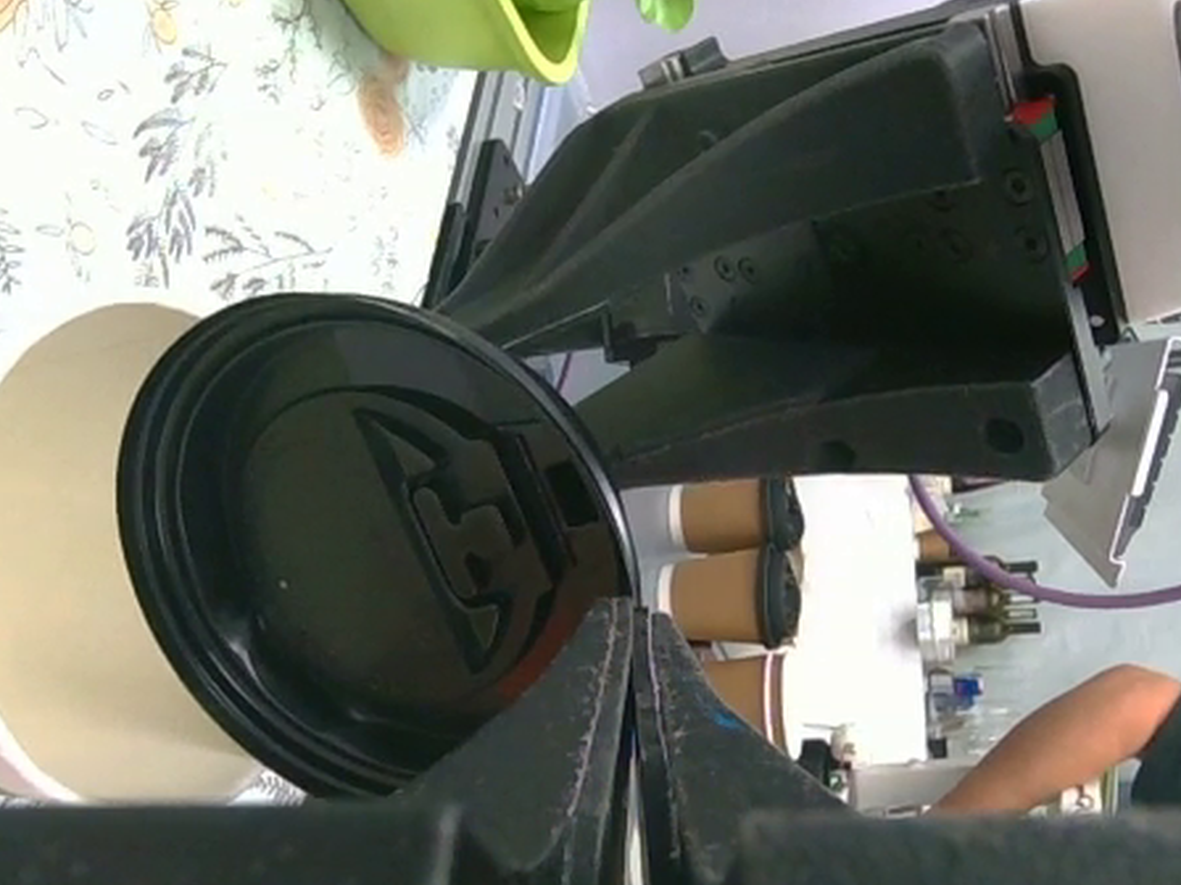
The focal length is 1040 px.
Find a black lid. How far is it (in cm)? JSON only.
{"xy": [373, 520], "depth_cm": 17.3}
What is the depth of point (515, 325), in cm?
19.1
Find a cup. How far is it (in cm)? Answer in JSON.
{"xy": [742, 596], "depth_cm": 83.6}
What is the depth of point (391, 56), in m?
0.48
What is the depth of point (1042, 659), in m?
2.60
